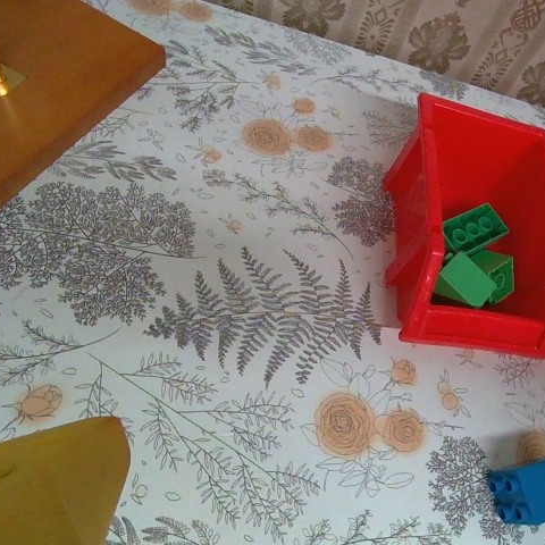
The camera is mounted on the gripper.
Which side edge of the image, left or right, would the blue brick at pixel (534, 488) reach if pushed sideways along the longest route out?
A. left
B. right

A. left

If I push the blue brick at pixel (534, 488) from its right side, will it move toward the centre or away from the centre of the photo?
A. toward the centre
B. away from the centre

A. toward the centre

